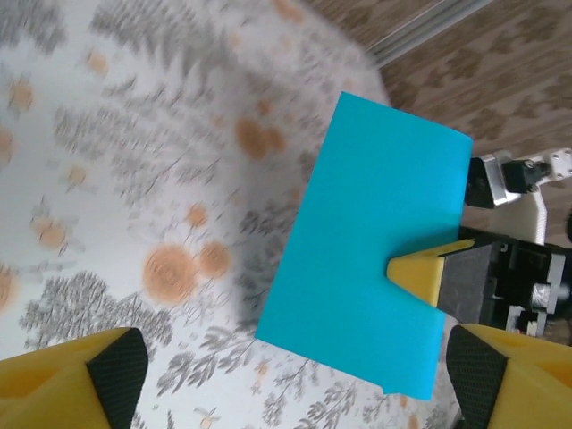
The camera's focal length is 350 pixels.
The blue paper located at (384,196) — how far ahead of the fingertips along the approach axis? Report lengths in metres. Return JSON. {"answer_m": 0.167}
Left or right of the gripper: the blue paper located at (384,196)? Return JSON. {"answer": "right"}
